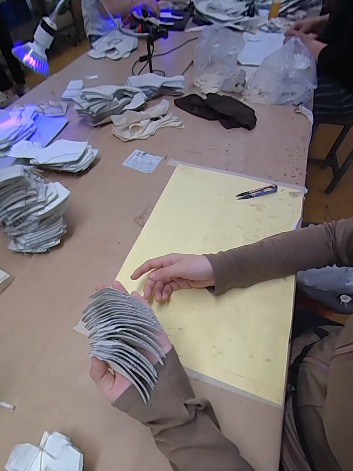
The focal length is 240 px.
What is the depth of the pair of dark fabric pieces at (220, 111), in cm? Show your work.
Edge pixels: (179, 97), (253, 129)
Actual size ≈ 25.2 cm
Size in pixels = sqrt((253 - 179)^2 + (129 - 97)^2) = 81 px
Distance from the camera = focal length * actual size / size in pixels = 240 * 25.2 / 81 = 74.7 cm
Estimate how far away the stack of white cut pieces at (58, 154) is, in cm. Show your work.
Edge pixels: (10, 149), (95, 159)
Actual size ≈ 22.7 cm
Size in pixels = sqrt((95 - 10)^2 + (159 - 149)^2) = 86 px
Distance from the camera = focal length * actual size / size in pixels = 240 * 22.7 / 86 = 63.3 cm
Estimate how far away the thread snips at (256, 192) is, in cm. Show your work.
Edge pixels: (236, 197), (277, 188)
Actual size ≈ 10.0 cm
Size in pixels = sqrt((277 - 236)^2 + (197 - 188)^2) = 42 px
Distance from the camera = focal length * actual size / size in pixels = 240 * 10.0 / 42 = 57.1 cm
